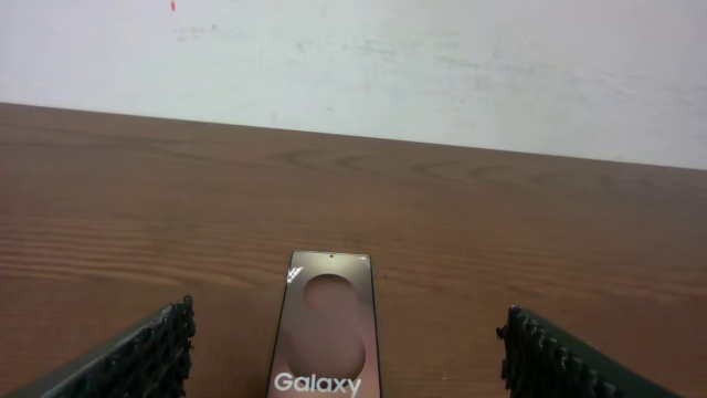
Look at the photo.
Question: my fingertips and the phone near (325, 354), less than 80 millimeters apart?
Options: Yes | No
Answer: No

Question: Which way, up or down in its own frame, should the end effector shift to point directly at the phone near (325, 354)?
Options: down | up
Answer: down

